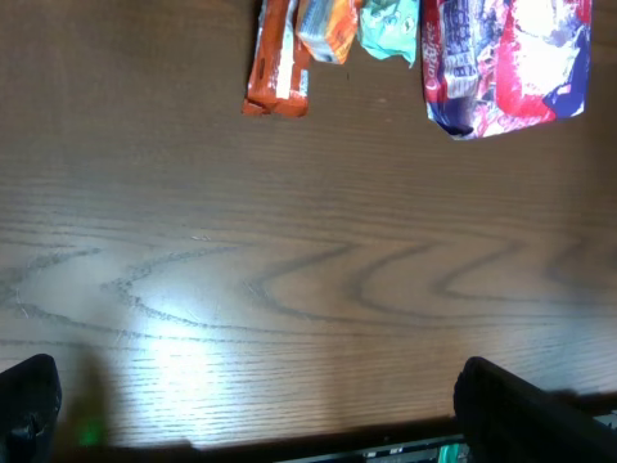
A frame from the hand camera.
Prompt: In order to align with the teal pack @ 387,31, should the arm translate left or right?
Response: right

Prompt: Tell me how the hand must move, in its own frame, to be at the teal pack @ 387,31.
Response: You'd move 9.6 cm right, 7.1 cm up and 26.4 cm forward.

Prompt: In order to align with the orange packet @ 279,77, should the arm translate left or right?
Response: right

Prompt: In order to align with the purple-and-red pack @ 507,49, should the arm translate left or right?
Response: right

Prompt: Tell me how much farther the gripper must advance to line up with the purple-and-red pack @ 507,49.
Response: About 26.5 cm.

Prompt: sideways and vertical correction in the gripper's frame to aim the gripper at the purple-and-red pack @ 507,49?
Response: Shift 18.7 cm right and 5.9 cm up.

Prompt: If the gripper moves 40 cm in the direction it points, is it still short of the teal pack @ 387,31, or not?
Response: no

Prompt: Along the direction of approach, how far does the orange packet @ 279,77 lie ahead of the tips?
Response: The orange packet @ 279,77 is 25.5 cm ahead.

